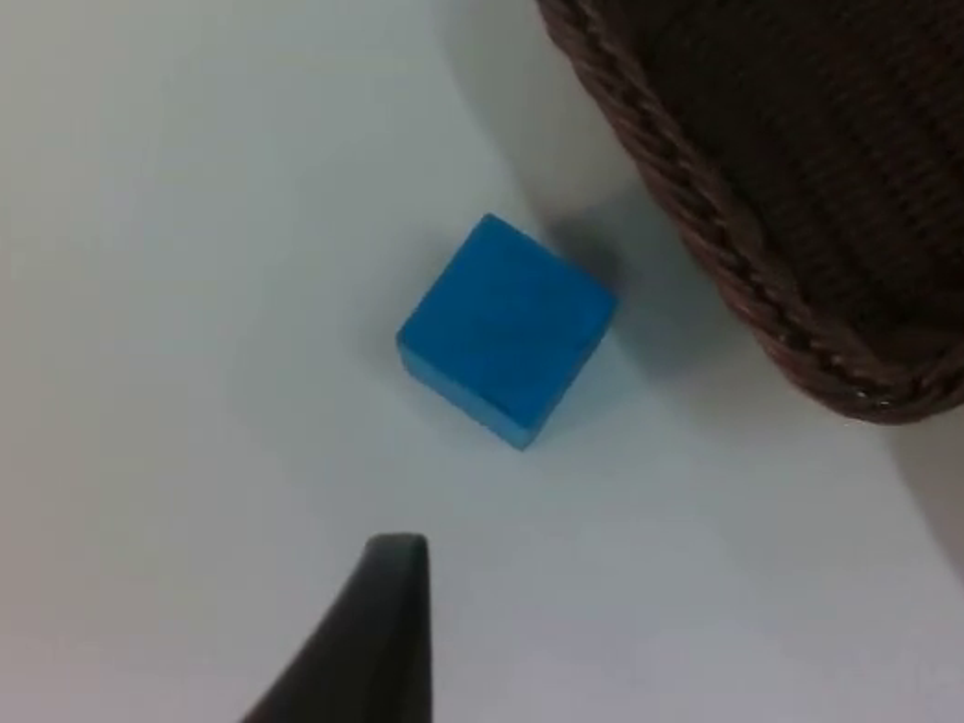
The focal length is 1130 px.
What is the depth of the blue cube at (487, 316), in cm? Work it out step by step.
Physical size ≈ 5.0 cm
Endpoints: (436, 282), (576, 377)
Size in the image = √((576 - 436)² + (377 - 282)²) = 169 px
Distance = focal length · physical size / size in the image = 1130 · 5.0 / 169 = 33.4 cm
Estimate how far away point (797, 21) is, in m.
0.392
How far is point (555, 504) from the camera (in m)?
0.364
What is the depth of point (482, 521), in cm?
36.3
